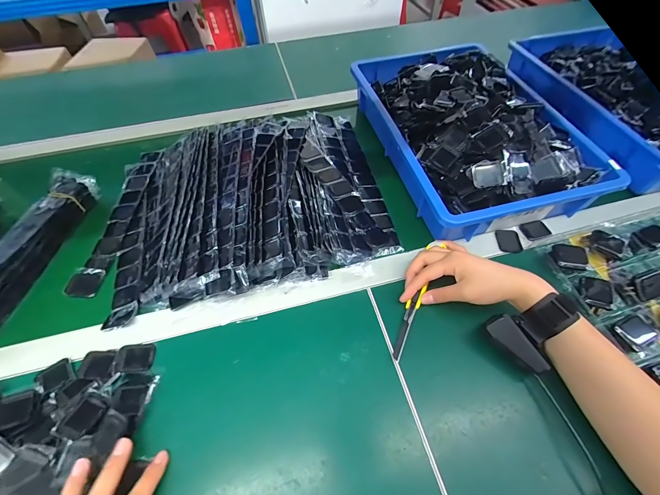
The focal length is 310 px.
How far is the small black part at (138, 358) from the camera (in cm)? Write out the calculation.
Opposite edges: (117, 358), (154, 358)
Real size ~ 4.6 cm
Size in the image = 154 - 117 = 37 px
Depth = focal length * real size / size in the image = 310 * 4.6 / 37 = 38.5 cm
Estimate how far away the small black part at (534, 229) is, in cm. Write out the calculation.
Opposite edges: (518, 226), (551, 233)
Real size ~ 5.1 cm
Size in the image = sqrt((551 - 518)**2 + (233 - 226)**2) = 34 px
Depth = focal length * real size / size in the image = 310 * 5.1 / 34 = 46.5 cm
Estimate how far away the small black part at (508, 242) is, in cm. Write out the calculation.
Opposite edges: (495, 231), (523, 250)
Real size ~ 5.0 cm
Size in the image = sqrt((523 - 495)**2 + (250 - 231)**2) = 34 px
Depth = focal length * real size / size in the image = 310 * 5.0 / 34 = 45.6 cm
